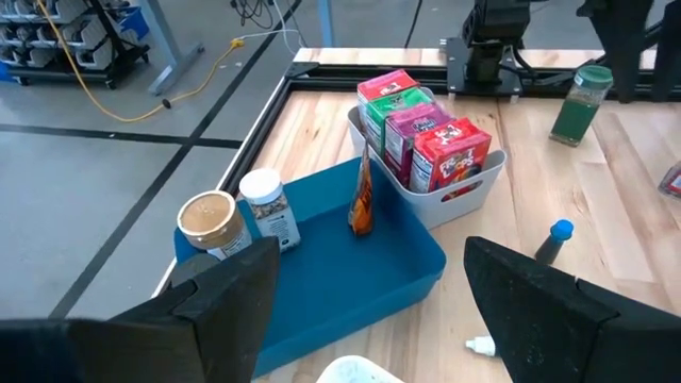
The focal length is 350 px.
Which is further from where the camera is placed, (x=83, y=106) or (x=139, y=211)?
(x=83, y=106)

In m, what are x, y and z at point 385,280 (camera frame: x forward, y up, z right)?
(0.400, -0.099, 0.049)

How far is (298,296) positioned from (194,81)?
8.407ft

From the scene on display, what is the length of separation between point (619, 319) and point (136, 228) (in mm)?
1869

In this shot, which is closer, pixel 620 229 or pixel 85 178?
pixel 620 229

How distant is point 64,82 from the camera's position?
2655 mm

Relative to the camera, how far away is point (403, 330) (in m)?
0.359

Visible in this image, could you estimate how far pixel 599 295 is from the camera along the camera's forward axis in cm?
6.6

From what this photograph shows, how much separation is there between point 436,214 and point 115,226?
1.719 m

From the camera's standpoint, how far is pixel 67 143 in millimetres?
2128

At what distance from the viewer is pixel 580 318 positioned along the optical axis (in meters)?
0.061

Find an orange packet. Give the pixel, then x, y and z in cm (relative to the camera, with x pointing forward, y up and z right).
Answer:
[362,202], at (41.1, -0.9, 2.2)

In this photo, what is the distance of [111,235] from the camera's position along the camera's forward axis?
159.8cm

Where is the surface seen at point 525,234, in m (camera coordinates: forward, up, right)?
(0.424, -0.049, 0.224)

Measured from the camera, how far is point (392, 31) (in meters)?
2.755

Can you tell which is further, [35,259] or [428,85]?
[35,259]

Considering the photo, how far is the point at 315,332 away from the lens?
0.318 m

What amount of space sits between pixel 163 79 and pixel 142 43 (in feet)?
2.315
